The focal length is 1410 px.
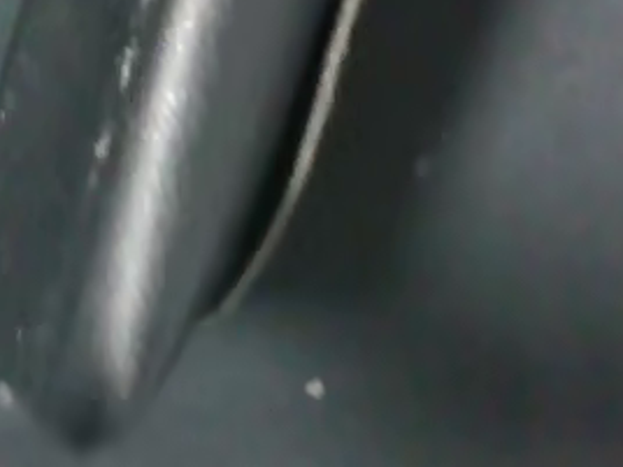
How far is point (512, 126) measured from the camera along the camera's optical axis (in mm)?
246

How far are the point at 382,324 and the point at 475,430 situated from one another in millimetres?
27

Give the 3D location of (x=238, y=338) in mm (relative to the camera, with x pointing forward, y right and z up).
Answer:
(251, -13, -19)

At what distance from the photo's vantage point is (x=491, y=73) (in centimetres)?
24.4

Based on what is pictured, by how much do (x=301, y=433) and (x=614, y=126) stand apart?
0.077m

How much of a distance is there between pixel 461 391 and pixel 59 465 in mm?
74

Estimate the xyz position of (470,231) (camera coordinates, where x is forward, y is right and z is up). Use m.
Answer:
(0.250, 0.028, 0.000)

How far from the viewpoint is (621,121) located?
0.814ft

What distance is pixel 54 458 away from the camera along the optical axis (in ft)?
0.830

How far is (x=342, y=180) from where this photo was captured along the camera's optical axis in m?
0.245

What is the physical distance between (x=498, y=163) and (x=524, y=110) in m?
0.010

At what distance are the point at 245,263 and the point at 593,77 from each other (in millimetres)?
67

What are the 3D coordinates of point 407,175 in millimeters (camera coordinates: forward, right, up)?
(246, 17, 10)

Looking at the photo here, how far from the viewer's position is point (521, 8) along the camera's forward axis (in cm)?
24.1

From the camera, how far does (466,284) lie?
0.829ft

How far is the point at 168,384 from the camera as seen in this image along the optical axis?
252 mm

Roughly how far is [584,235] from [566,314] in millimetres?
15

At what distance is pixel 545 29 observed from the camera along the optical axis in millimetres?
243
